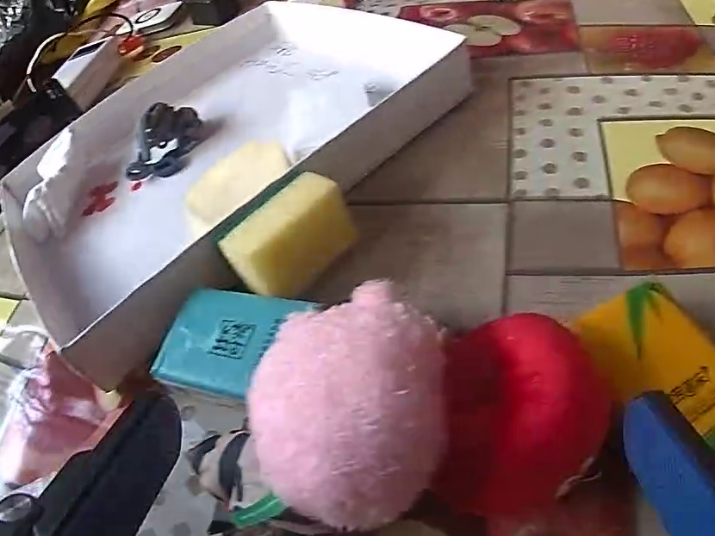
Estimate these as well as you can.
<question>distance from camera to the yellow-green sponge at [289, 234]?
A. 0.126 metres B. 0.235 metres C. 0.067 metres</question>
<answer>B. 0.235 metres</answer>
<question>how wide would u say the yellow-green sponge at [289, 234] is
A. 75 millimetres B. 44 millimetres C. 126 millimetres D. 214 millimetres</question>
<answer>B. 44 millimetres</answer>
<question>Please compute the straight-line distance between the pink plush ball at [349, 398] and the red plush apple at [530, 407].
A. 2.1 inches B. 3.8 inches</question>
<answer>A. 2.1 inches</answer>
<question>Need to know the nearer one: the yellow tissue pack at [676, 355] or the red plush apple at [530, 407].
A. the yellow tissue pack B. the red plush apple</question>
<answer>B. the red plush apple</answer>
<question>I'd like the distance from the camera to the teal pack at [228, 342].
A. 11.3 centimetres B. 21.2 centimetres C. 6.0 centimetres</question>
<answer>B. 21.2 centimetres</answer>
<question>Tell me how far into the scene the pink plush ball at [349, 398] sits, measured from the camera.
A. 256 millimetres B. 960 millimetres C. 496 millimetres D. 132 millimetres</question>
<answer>D. 132 millimetres</answer>
